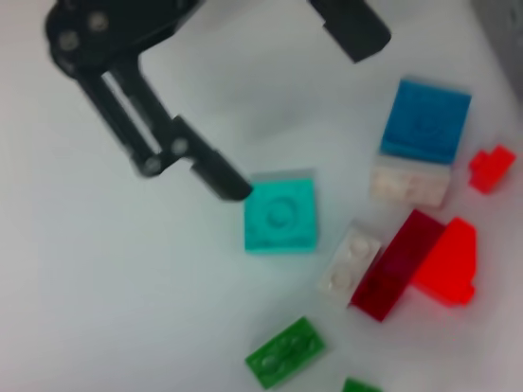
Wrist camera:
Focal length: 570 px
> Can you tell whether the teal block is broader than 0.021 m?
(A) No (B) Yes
B
